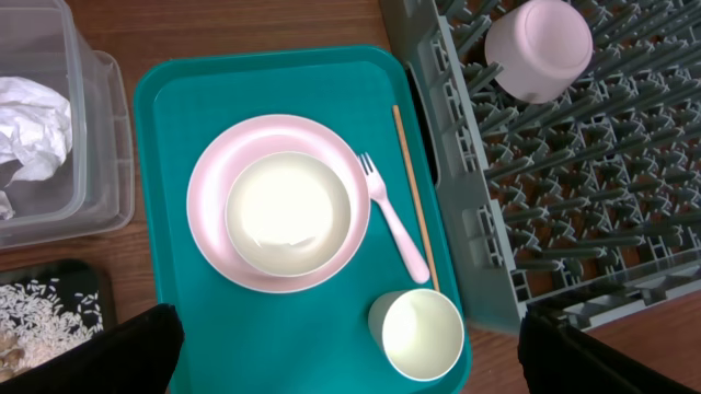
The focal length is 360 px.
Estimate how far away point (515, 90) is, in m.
0.407
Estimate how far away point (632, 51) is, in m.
0.433
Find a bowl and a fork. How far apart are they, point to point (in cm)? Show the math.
Bowl: at (288, 211), depth: about 38.4 cm
Fork: at (412, 257), depth: about 39.8 cm
Gap across the image: about 14.5 cm
Depth gap = 39.8 - 38.4 = 1.4 cm
Total distance = sqrt(gap across the image^2 + depth gap^2) = sqrt(14.5^2 + 1.4^2) = 14.6 cm
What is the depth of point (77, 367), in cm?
6.1
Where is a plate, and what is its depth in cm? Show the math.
Pixel: (268, 135)
Opposite edges: (186, 204), (369, 204)
Size in the image = 369 - 186 = 183 px
Real size: about 18.6 cm
Distance = focal length * real size / size in the image = 360 * 18.6 / 183 = 36.6 cm
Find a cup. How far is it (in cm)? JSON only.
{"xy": [417, 328], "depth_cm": 36.3}
